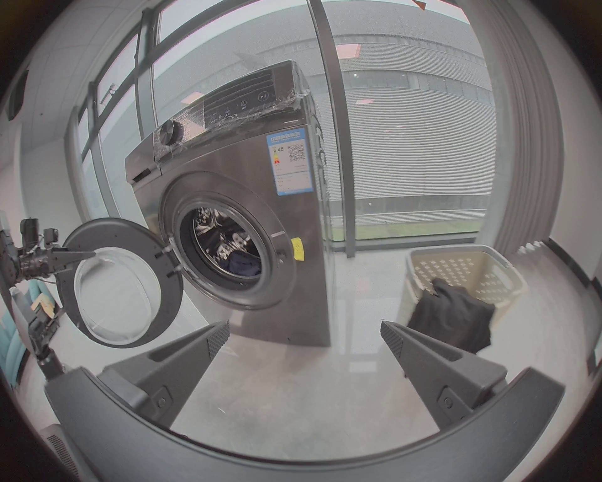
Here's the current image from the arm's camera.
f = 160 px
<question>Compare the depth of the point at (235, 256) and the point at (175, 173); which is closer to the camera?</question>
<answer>I'd say the point at (175, 173).</answer>
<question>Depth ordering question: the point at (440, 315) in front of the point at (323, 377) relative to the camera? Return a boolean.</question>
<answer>True</answer>
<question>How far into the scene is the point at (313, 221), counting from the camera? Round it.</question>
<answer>Roughly 0.31 m from the viewpoint.</answer>
